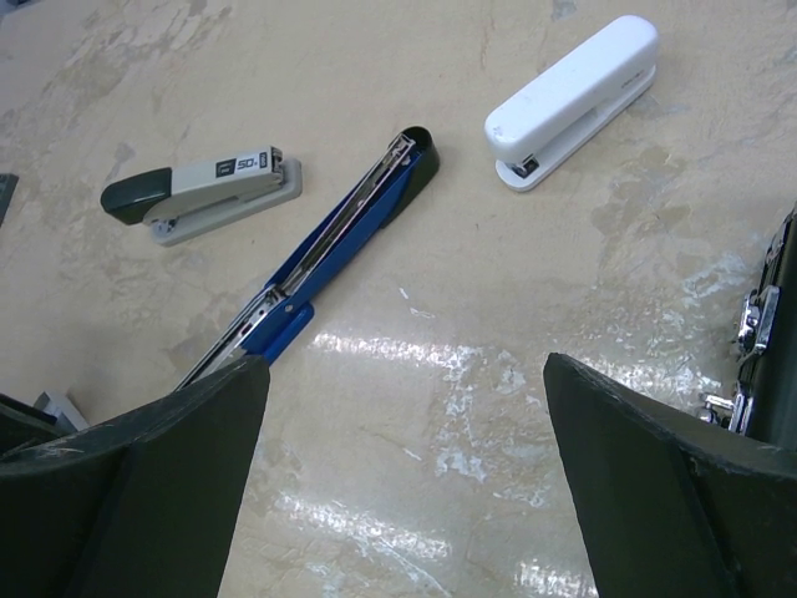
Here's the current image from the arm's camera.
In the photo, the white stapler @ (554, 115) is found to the right of the gripper.
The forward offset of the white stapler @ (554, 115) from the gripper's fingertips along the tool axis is 0.158 metres.
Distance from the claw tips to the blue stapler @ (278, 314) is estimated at 0.194 metres.
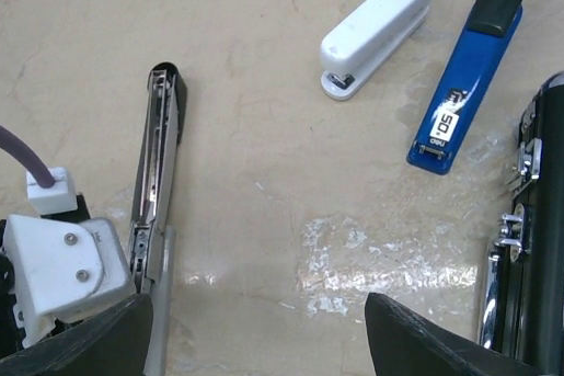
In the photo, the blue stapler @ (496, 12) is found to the right of the gripper.
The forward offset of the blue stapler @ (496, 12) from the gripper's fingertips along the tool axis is 0.215 metres.
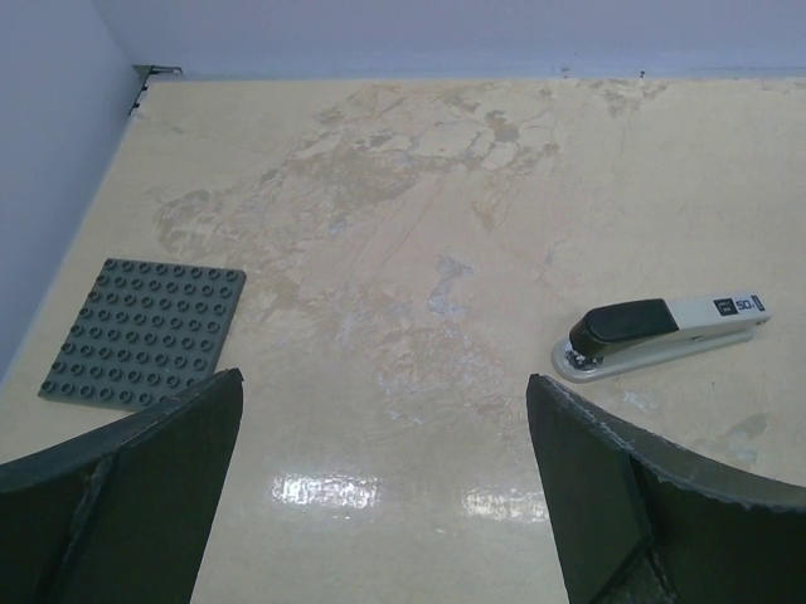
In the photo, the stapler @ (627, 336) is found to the right of the gripper.
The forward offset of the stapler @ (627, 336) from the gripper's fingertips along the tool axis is 0.113 metres.
